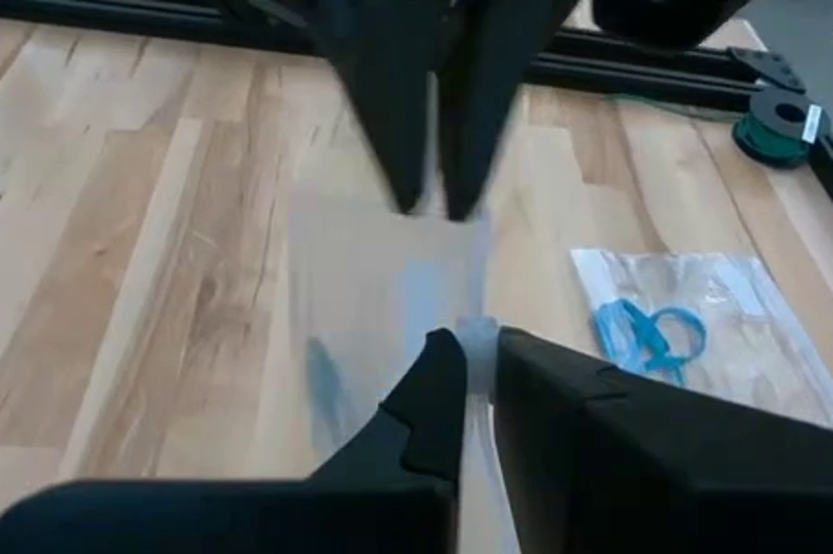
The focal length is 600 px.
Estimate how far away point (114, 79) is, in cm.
44.6
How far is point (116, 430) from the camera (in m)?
0.289
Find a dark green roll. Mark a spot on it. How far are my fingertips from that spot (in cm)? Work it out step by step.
Where the fingertips would meet: pixel (466, 354), depth: about 10.9 cm
Dark green roll: pixel (775, 132), depth: about 49.6 cm
Forward = object depth - fingertip depth = 49.6 - 10.9 = 38.7 cm
Right of the fingertips: about 29.8 cm
Down from the fingertips: about -11.9 cm
Straight-line distance = sqrt(forward^2 + right^2 + down^2) = sqrt(38.7^2 + 29.8^2 + (-11.9)^2) = 50.3 cm
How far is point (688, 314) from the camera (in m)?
0.391
